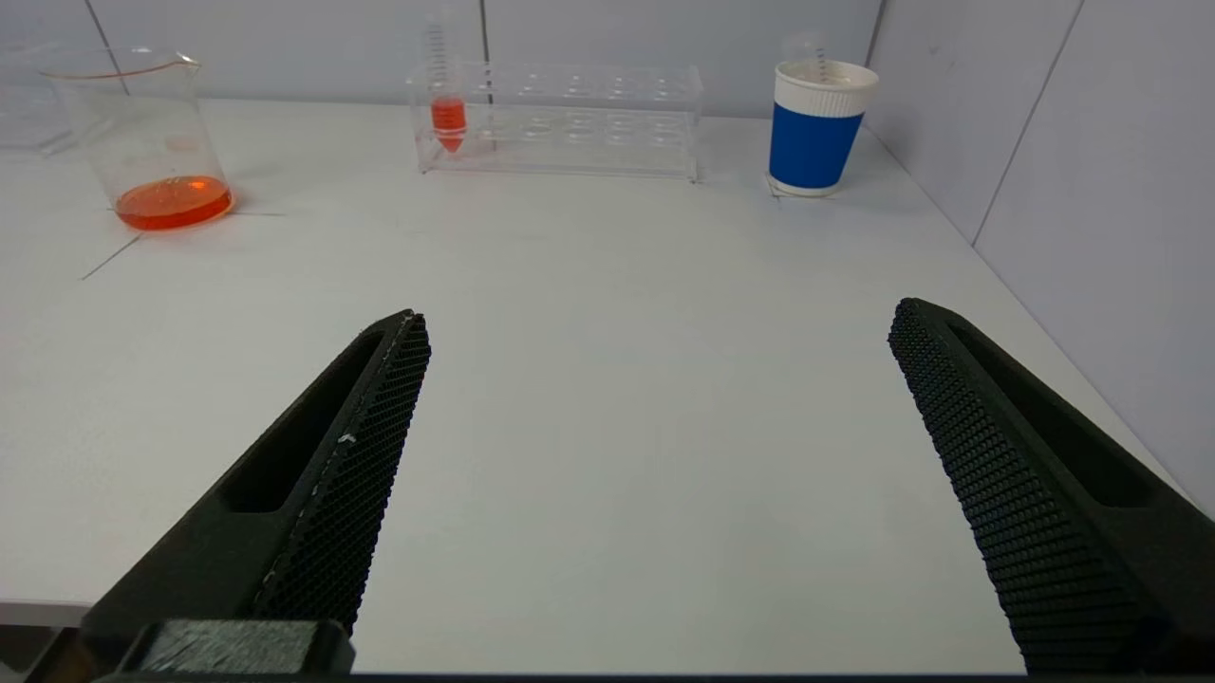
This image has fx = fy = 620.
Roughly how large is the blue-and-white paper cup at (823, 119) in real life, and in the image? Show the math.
True size ≈ 11.0 cm
Opposite edges: (818, 195), (827, 60)
Size in pixels = √((827 - 818)² + (195 - 60)²) = 135 px
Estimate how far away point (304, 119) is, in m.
0.623
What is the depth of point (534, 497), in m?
0.263
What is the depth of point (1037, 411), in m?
0.092
